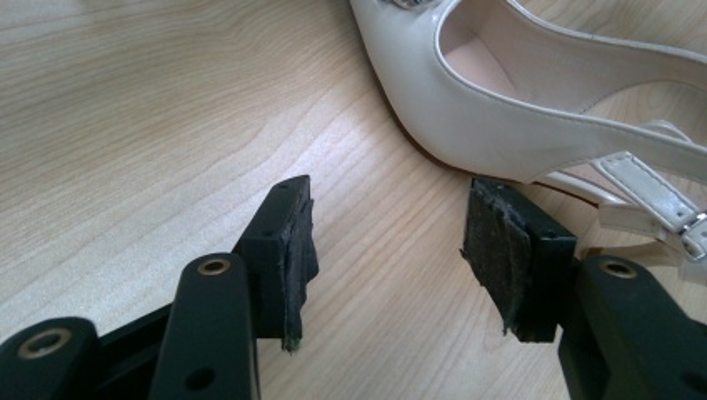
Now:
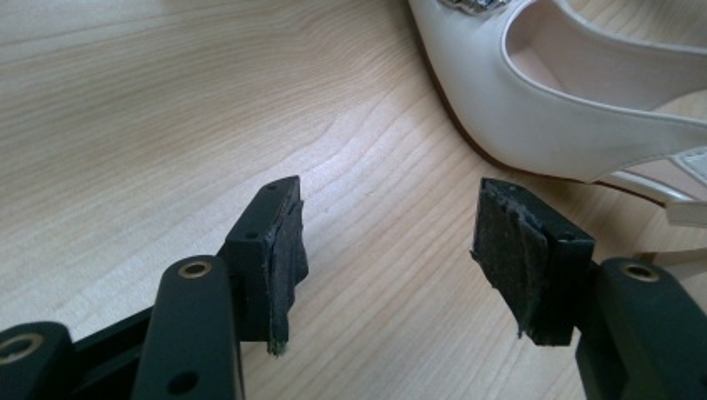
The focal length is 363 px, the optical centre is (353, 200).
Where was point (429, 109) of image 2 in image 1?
[370, 107]
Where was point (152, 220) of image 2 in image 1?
[58, 242]
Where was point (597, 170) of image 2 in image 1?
[532, 172]
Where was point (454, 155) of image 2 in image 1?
[395, 156]
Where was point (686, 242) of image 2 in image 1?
[635, 234]
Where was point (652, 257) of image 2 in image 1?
[598, 253]
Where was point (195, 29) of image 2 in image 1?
[111, 30]
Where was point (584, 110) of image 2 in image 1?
[515, 111]
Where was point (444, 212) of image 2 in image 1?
[381, 217]
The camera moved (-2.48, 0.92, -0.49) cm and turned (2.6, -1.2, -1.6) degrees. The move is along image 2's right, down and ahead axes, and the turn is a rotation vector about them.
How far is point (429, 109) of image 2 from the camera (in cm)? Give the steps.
Same point in image 1: (370, 107)
Lens distortion: small
Corrected for the turn = (370, 107) rotated by (-2.6, 1.2, 1.6) degrees = (380, 125)
Parallax in x = 380 − 429 = -49 px
Pixels from centre = 380 − 353 = 27 px
Depth = (focal length × move right − pixels from centre × move ahead) / parallax = (363 × (-2.48) − 27 × (-0.49)) / (-49) = (-900.24 − (-13.23)) / (-49) = -887.01 / (-49) = 18.1 cm
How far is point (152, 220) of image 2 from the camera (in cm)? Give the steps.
Same point in image 1: (58, 242)
Lens distortion: small
Corrected for the turn = (58, 242) rotated by (-2.6, 1.2, 1.6) degrees = (68, 250)
Parallax in x = 68 − 152 = -84 px
Pixels from centre = 68 − 353 = -285 px
Depth = (focal length × move right − pixels from centre × move ahead) / parallax = (363 × (-2.48) − (-285) × (-0.49)) / (-84) = (-900.24 − 139.65) / (-84) = -1039.89 / (-84) = 12.4 cm
